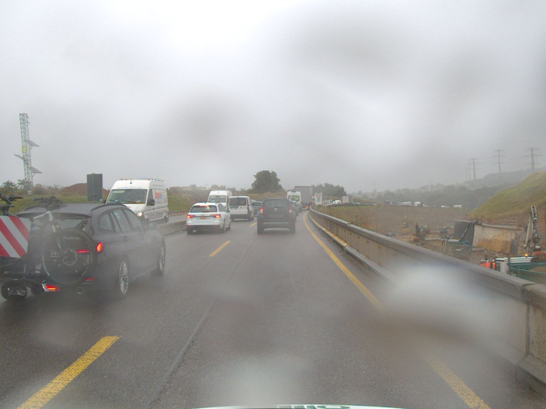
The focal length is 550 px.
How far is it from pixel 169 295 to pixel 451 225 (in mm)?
4556

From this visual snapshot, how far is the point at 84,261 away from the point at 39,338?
1.01 meters

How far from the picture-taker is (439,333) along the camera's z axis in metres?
6.74

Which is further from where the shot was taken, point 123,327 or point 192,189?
point 192,189

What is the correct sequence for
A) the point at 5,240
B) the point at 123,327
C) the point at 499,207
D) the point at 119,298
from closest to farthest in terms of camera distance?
the point at 499,207, the point at 5,240, the point at 123,327, the point at 119,298

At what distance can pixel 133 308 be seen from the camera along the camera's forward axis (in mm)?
7873

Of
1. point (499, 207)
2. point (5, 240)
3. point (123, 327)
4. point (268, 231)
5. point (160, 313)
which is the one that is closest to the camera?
point (499, 207)

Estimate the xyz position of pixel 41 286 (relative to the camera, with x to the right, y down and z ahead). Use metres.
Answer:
(-2.81, 0.95, 6.73)

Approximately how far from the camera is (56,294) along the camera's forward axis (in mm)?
6905

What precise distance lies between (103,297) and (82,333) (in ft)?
1.91

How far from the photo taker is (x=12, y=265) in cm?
661

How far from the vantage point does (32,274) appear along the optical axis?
22.0ft

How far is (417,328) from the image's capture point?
6.81 meters

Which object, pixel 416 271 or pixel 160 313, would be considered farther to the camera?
pixel 416 271

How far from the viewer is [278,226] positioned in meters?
25.1

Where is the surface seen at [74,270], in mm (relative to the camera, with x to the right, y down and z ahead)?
(-2467, 790, 6891)

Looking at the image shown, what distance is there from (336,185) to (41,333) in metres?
25.2

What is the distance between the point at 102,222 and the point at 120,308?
1443 mm

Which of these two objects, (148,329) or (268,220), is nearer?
(148,329)

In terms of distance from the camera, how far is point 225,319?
7.24 m

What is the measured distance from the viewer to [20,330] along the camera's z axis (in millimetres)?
6574

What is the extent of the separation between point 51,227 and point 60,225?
123 mm

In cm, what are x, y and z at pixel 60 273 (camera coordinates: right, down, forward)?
(-265, 83, 691)
